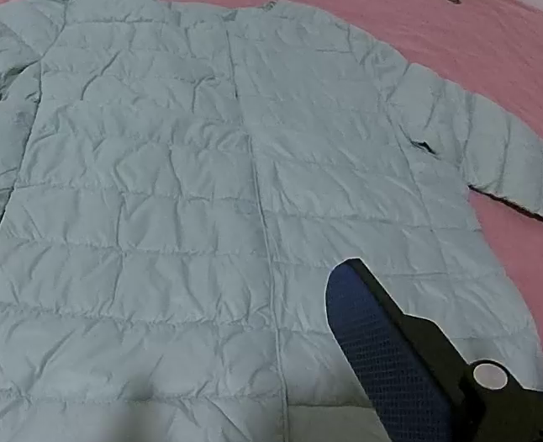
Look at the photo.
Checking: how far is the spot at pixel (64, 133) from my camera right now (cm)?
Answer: 37.6 cm.
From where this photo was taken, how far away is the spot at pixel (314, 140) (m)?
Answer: 0.461 m.
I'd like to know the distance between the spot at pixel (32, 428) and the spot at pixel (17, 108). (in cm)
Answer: 26.3 cm.
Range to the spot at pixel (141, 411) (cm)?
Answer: 26.1 cm.
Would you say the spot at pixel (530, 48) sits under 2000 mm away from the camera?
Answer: Yes.
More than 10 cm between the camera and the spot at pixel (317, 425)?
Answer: Yes.
